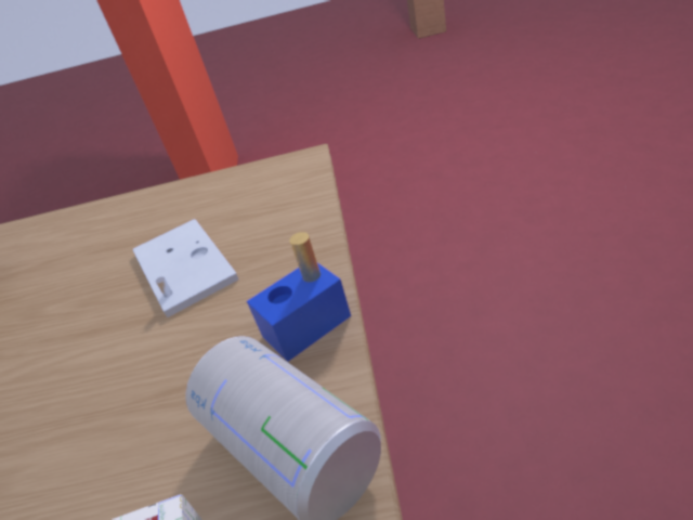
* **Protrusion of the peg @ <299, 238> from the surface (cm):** 3.9
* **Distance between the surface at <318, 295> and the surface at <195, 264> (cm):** 17.9
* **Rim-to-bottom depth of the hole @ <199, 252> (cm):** 0.5
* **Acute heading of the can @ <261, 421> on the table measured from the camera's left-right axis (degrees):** 44
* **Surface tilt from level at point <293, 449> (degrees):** 25
